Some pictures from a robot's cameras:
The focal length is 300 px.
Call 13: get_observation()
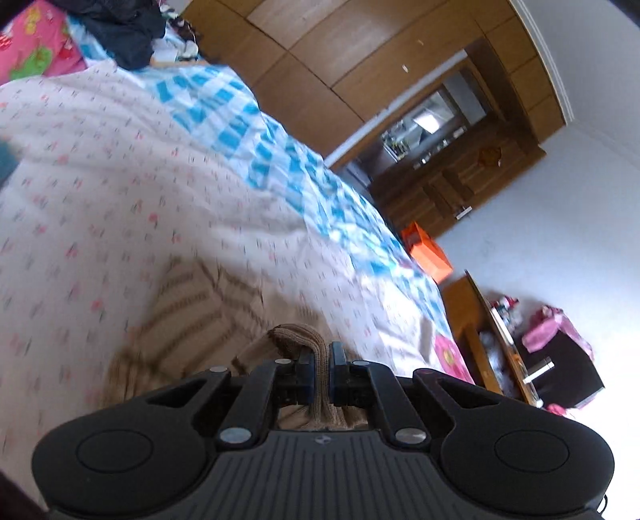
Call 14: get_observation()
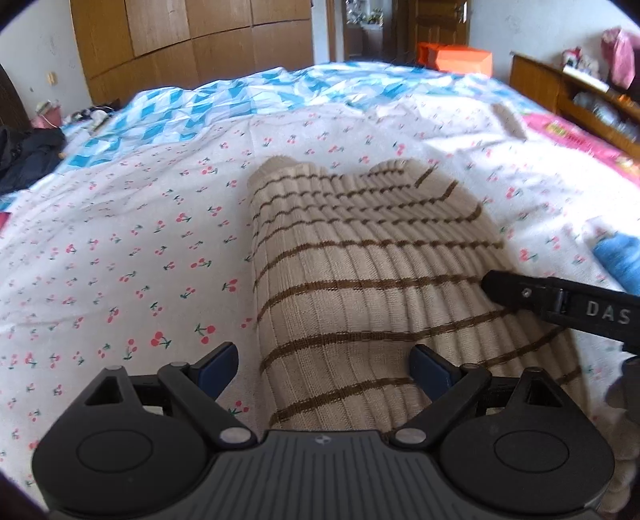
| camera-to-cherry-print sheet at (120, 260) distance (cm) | 25 |
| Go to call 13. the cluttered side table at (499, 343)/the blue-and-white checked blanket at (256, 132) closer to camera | blue-and-white checked blanket |
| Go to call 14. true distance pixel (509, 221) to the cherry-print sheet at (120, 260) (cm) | 39 |
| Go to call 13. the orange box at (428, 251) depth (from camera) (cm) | 133 |
